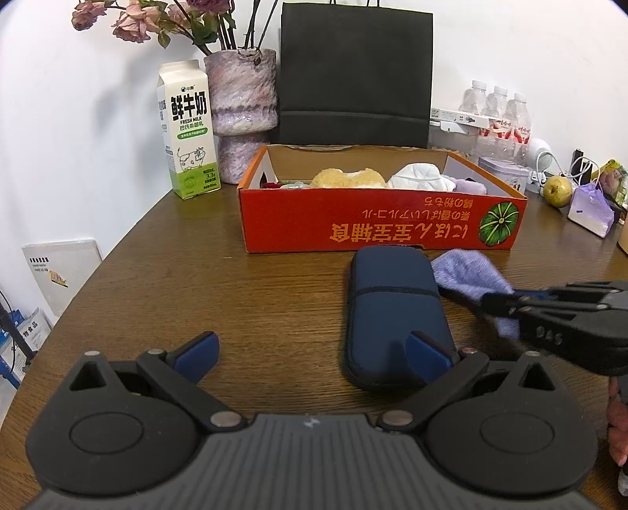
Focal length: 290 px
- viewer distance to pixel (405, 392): 6.6 in.
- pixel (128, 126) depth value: 20.7 in.
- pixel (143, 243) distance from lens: 13.2 in.
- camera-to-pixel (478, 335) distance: 8.0 in.
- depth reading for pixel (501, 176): 18.3 in.
